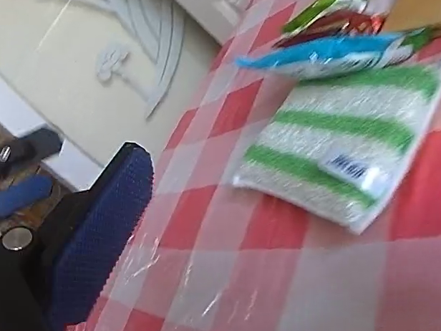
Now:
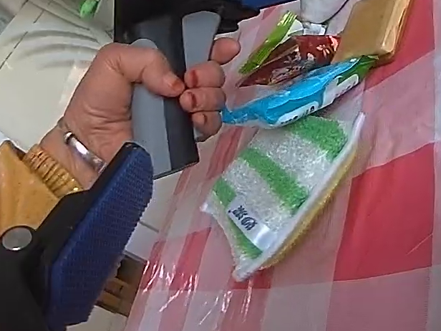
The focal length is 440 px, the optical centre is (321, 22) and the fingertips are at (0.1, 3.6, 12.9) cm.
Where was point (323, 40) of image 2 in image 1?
[362, 18]
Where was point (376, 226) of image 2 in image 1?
out of view
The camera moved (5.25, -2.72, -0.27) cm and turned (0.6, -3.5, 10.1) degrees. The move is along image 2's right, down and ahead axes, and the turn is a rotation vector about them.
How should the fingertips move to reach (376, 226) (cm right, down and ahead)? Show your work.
Match in image 1: out of view, so can't triangulate
Depth ≈ 17.9 cm
Right of the camera ≈ 2.5 cm
Down from the camera ≈ 9.0 cm
Offset = (right, down, depth) − fingertips = (2.5, 9.0, 17.9) − (0.1, 3.6, 12.9) = (2.4, 5.4, 5.0) cm
Between the fingers? no
